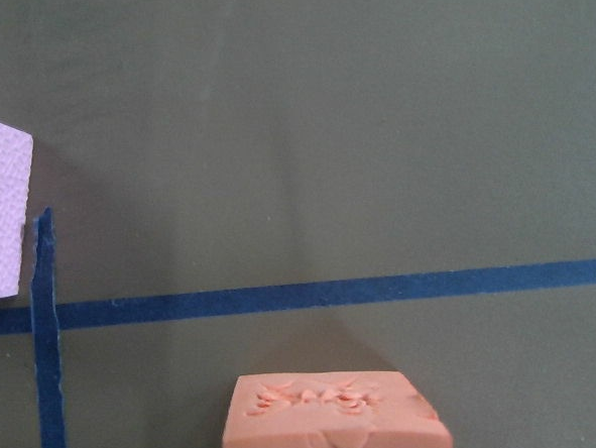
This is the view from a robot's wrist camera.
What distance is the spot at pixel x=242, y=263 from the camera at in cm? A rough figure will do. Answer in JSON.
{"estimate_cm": 18}

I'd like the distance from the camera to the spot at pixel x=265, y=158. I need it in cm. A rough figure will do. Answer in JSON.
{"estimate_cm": 18}

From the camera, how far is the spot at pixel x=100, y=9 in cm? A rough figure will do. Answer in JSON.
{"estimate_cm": 18}

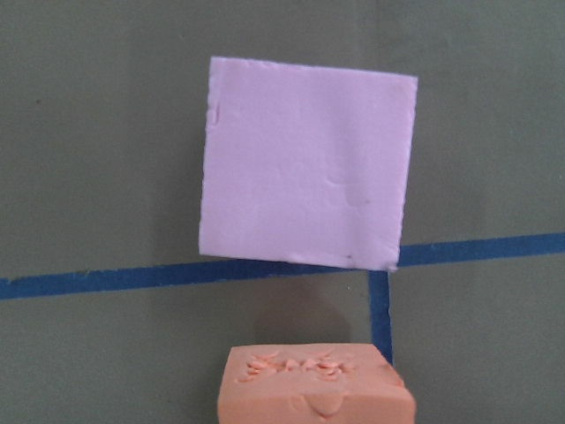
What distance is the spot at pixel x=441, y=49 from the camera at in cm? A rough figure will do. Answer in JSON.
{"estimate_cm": 18}

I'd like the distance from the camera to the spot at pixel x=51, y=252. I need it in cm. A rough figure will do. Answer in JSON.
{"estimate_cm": 18}

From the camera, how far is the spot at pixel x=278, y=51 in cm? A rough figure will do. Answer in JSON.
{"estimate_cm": 18}

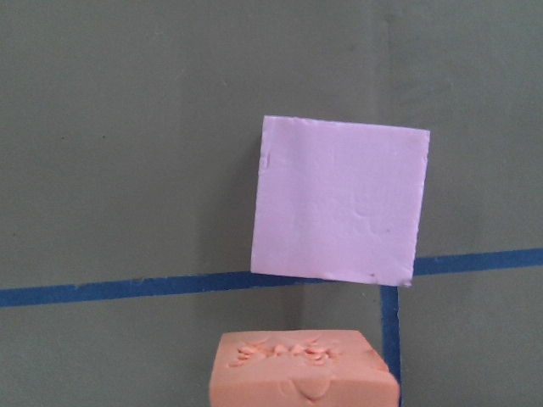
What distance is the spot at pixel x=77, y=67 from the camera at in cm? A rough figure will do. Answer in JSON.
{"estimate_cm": 20}

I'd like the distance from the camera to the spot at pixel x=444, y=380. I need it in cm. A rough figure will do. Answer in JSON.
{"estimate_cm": 22}

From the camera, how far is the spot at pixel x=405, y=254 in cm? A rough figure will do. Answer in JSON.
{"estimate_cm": 15}

